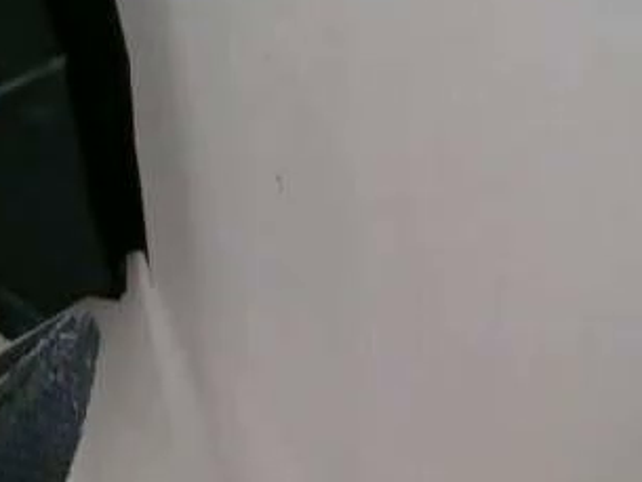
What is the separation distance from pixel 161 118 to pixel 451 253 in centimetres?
23.9

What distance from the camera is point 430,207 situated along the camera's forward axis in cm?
53.5

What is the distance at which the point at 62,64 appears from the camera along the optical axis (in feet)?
1.488

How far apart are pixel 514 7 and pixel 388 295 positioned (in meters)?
0.185

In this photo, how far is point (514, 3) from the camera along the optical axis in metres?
0.508

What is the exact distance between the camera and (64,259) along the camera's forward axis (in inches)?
18.97

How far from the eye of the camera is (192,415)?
1.860 ft

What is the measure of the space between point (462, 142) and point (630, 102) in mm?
125

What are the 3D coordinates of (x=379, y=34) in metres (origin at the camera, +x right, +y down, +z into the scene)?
(0.042, -0.112, 0.512)

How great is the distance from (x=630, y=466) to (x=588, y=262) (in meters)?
0.145

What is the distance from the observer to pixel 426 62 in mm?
515

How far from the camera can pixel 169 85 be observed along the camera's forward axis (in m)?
0.520

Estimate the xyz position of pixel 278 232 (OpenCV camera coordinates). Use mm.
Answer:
(-35, -4, 539)

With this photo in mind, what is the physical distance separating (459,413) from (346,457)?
10.0 cm

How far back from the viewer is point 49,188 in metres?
0.472

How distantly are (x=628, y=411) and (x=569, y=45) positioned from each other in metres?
0.232

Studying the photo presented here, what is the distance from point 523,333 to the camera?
0.553 metres

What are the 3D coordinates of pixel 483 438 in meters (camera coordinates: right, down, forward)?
(0.136, 0.126, 0.571)
